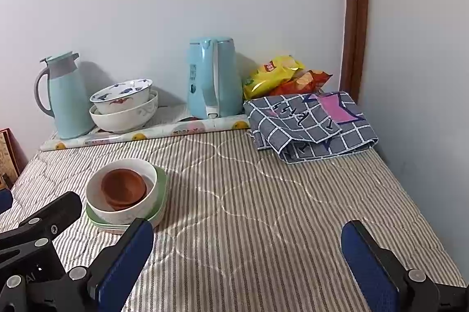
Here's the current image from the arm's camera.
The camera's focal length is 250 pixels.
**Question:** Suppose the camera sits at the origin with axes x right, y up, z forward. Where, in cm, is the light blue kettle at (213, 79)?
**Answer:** (-7.4, 15.9, 53.2)

